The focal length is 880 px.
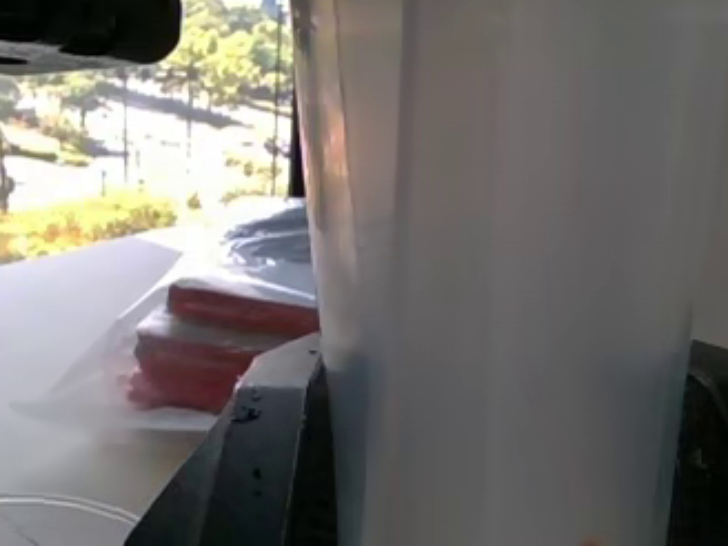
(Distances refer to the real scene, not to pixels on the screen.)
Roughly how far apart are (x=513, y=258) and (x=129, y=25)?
0.196ft

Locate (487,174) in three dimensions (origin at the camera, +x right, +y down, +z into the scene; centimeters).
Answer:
(1.0, -0.8, 6.9)

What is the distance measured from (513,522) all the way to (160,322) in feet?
1.320

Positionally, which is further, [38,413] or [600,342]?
[38,413]

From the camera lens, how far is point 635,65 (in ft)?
0.223

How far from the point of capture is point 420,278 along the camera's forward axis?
0.073 m

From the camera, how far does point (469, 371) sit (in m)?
0.073

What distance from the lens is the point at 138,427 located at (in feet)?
1.465

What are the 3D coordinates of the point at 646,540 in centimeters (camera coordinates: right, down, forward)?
(2.6, 2.4, 7.8)

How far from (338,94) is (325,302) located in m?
0.019

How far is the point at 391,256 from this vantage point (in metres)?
0.074

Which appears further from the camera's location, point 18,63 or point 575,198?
point 18,63

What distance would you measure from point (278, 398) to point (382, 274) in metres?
0.015

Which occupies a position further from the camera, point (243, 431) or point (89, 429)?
point (89, 429)

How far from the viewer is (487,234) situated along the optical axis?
0.231 feet

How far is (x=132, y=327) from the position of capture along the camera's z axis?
0.543 m

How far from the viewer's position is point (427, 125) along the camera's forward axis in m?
0.070

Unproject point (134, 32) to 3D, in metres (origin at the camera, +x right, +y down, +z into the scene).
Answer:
(-0.028, -0.029, 0.106)

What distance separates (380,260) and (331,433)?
1.9 cm

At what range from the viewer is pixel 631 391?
74 mm

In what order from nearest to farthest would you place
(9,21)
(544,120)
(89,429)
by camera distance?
(544,120)
(9,21)
(89,429)

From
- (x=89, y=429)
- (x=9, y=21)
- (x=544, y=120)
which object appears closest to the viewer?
(x=544, y=120)

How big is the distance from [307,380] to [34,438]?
405mm
